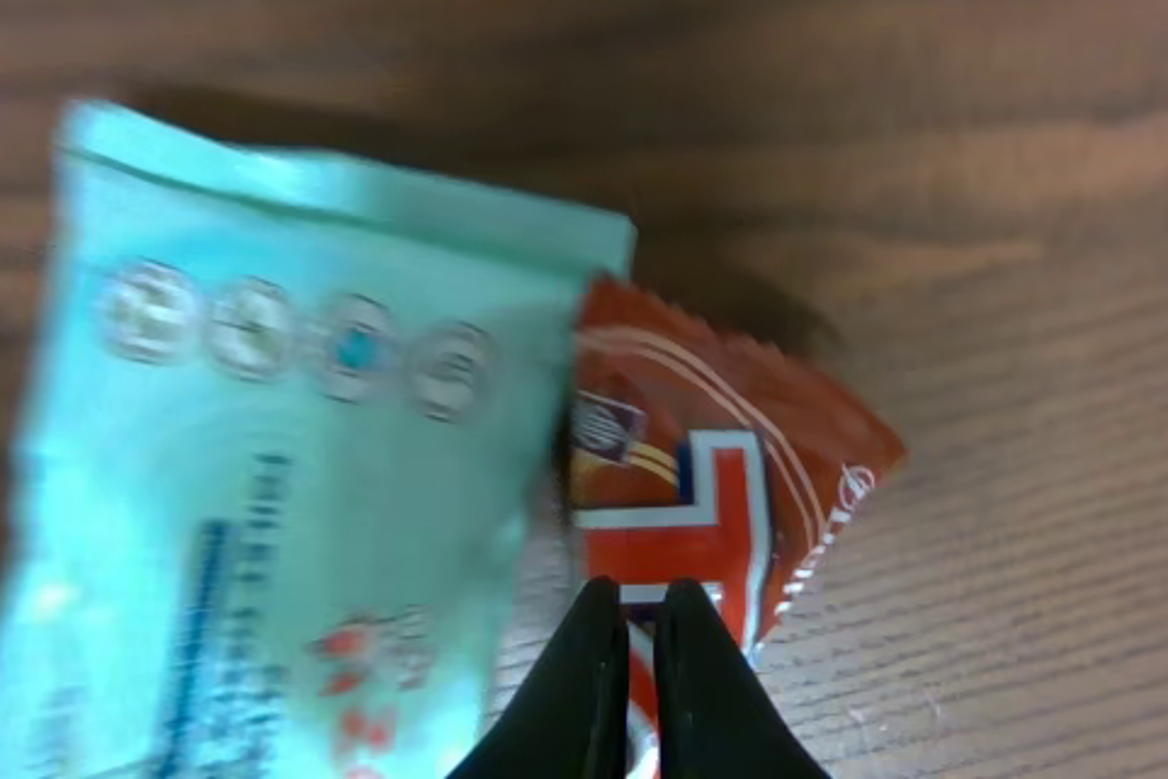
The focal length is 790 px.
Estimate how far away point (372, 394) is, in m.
0.108
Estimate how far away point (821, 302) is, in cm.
13.9
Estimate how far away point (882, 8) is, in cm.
13.7
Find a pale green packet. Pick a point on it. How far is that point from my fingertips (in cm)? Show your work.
Where the fingertips would meet: pixel (626, 622), depth ≈ 9.5 cm
Pale green packet: pixel (302, 374), depth ≈ 10.9 cm
Forward = object depth - fingertip depth = 10.9 - 9.5 = 1.4 cm
Right of the fingertips ≈ -4.5 cm
Down from the fingertips ≈ -2.9 cm
Total distance = √(forward² + right² + down²) = √(1.4² + (-4.5)² + (-2.9)²) = 5.5 cm
